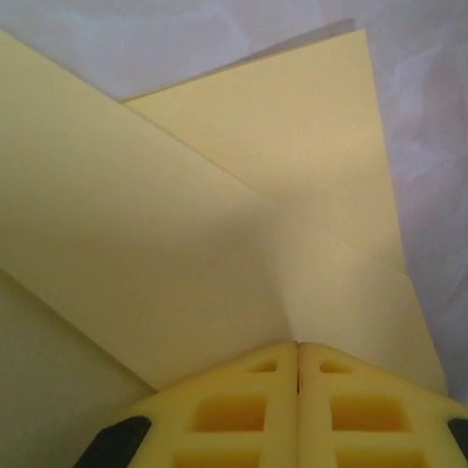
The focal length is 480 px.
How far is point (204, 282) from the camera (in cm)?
8.2
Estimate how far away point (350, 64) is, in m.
0.10
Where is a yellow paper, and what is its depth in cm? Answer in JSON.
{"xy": [175, 266], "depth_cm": 7.8}
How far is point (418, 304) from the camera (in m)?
0.12
